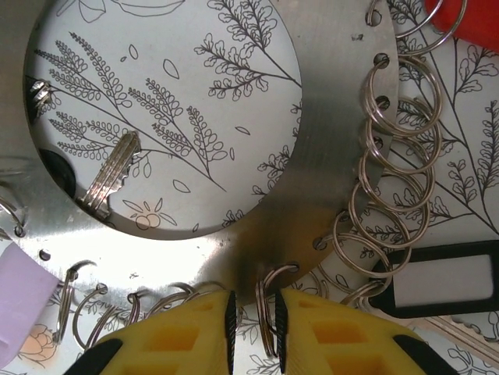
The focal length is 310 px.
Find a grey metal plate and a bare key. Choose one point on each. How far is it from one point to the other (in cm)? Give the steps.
Grey metal plate: pixel (337, 47), depth ≈ 8.8 cm
Bare key: pixel (107, 181), depth ≈ 10.2 cm
Difference in the image plane ≈ 8.3 cm
Depth difference = 10.2 - 8.8 = 1.4 cm
Total distance = √(difference in the image plane² + depth difference²) = √(8.3² + 1.4²) = 8.4 cm
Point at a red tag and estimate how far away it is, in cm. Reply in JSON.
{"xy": [479, 27], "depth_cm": 8.0}
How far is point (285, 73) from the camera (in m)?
0.091
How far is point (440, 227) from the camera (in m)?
0.094
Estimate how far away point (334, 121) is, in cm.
9.1
